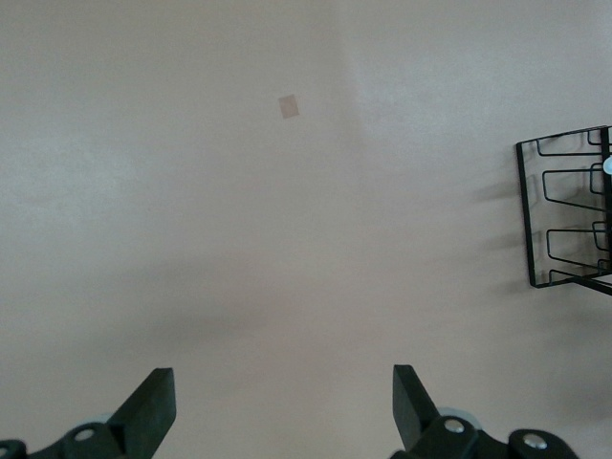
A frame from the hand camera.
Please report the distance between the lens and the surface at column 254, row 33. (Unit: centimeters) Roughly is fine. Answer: 51
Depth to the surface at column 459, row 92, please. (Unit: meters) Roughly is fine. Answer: 0.53
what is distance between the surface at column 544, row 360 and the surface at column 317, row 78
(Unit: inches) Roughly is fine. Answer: 22
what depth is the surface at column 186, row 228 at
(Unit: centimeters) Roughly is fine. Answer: 55
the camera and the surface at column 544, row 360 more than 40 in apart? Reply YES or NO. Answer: NO
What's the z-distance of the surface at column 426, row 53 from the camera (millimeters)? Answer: 523
